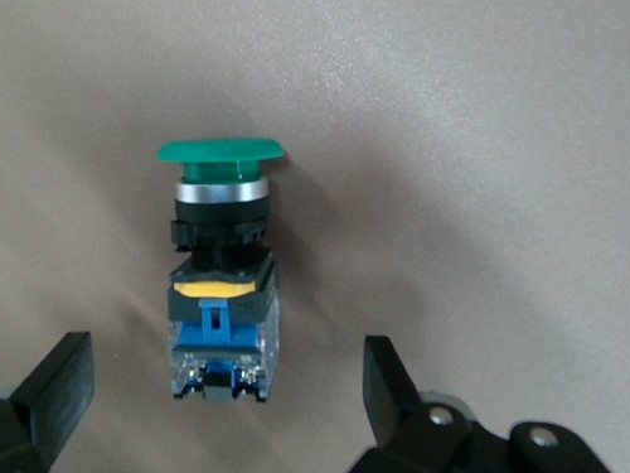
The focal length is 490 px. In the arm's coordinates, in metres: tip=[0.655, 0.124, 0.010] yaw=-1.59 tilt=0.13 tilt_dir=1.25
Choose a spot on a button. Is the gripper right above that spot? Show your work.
Button: pixel (222, 284)
Where the gripper would land: (233, 349)
Offset right in the image ≈ 0.001 m
Offset up in the image ≈ 0.029 m
Image right, in the arm's axes = (cos(yaw), sin(yaw)) = (cos(-1.59), sin(-1.59)) = (-0.019, -1.000)
Image up, in the arm's axes = (-sin(yaw), cos(yaw)) = (1.000, -0.019)
Move = offset right × image right + offset up × image up = 0.001 × (-0.019, -1.000) + 0.029 × (1.000, -0.019) = (0.029, -0.002) m
Goal = tip + move = (0.655, 0.124) + (0.029, -0.002) = (0.684, 0.122) m
Length of the move = √(0.029² + (-0.002)²) = 0.029 m
Lined up (within 0.02 m)? 0.029 ≥ 0.02, so no
